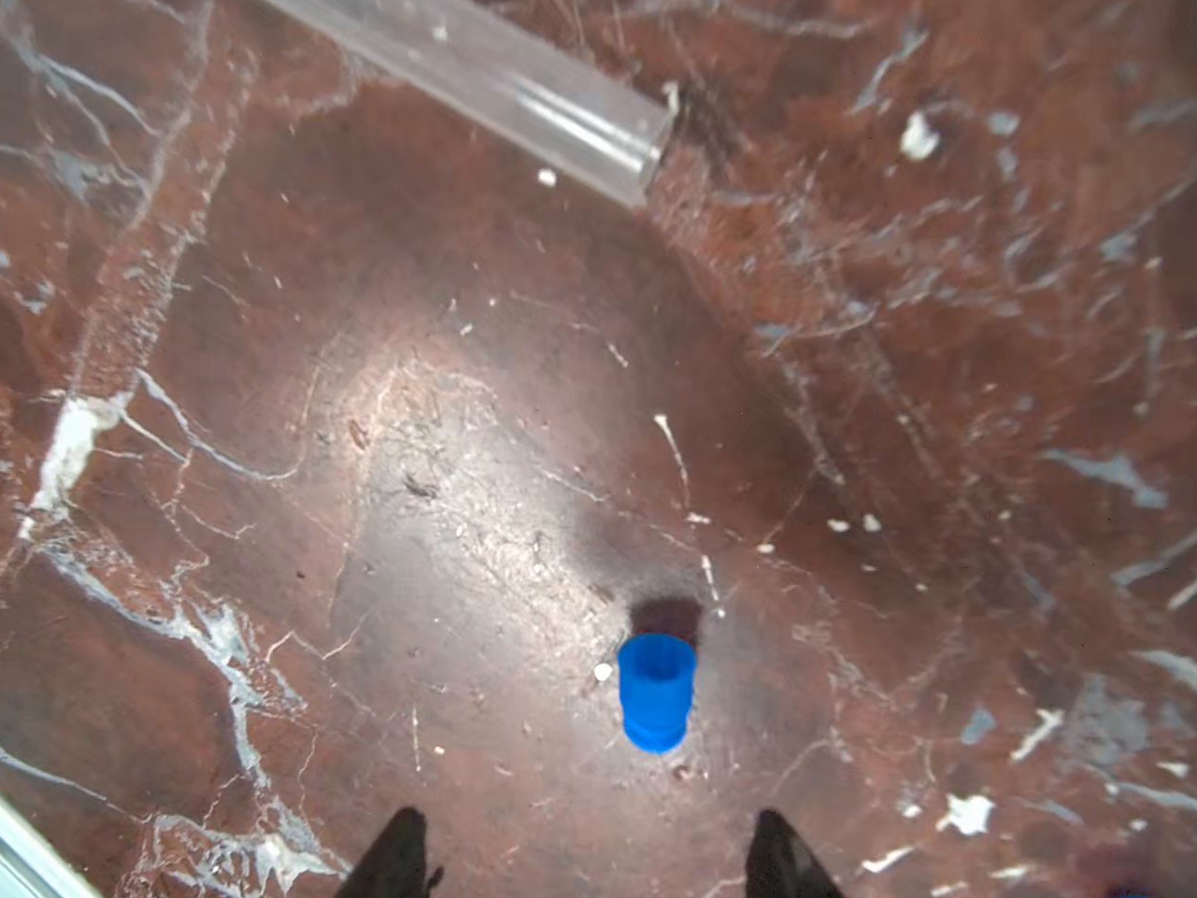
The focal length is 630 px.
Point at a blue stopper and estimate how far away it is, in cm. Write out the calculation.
Pixel: (655, 657)
Edges: (619, 693), (692, 693)
Span in the image = 692 - 619 = 73 px
Physical span ≈ 1.5 cm
Distance from the camera = focal length × physical span / span in the image = 630 × 1.5 / 73 = 12.9 cm
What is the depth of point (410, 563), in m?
0.147
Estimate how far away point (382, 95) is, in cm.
12.1
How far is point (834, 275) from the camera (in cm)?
11.4
